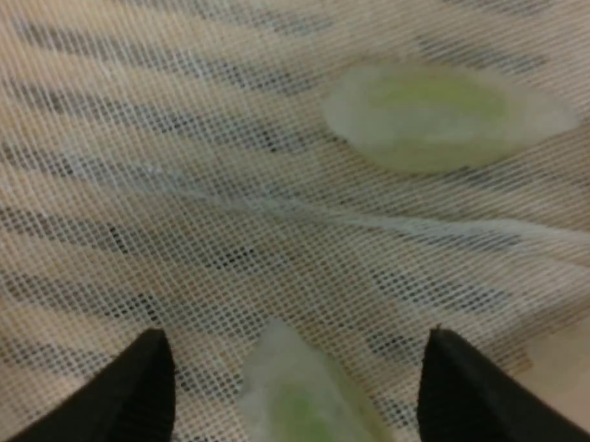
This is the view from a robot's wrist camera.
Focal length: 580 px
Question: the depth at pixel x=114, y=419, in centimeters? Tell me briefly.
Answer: The camera is separated from pixel x=114, y=419 by 8.0 centimetres.

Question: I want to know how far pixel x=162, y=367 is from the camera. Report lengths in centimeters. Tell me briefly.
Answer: From the lens, pixel x=162, y=367 is about 10.3 centimetres away.

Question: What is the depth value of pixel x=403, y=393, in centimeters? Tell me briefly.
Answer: The depth of pixel x=403, y=393 is 13.0 centimetres.

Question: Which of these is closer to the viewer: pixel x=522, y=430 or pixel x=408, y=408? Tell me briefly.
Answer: Between pixel x=408, y=408 and pixel x=522, y=430, the nearer to the camera turns out to be pixel x=522, y=430.

